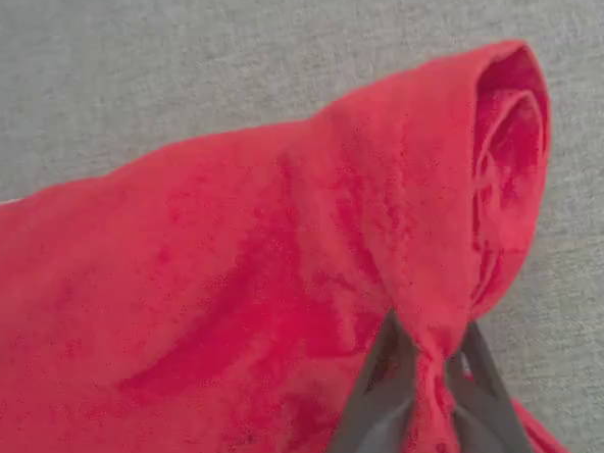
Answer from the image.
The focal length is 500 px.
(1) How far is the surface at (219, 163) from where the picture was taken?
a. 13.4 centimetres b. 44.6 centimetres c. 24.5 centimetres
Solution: a. 13.4 centimetres
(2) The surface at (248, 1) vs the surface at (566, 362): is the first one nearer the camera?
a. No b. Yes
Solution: a. No
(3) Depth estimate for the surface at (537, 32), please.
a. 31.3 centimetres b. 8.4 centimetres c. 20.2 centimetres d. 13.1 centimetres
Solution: d. 13.1 centimetres
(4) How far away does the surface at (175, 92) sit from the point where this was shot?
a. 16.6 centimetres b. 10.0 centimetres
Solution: a. 16.6 centimetres
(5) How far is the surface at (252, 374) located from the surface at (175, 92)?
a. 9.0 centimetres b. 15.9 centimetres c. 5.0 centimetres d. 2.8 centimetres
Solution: a. 9.0 centimetres
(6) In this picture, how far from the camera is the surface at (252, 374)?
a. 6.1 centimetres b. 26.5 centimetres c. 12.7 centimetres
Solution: c. 12.7 centimetres
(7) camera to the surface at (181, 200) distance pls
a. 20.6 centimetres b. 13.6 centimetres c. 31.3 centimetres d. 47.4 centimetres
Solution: b. 13.6 centimetres
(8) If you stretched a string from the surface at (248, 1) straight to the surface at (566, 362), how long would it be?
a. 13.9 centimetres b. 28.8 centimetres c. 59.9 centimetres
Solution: a. 13.9 centimetres
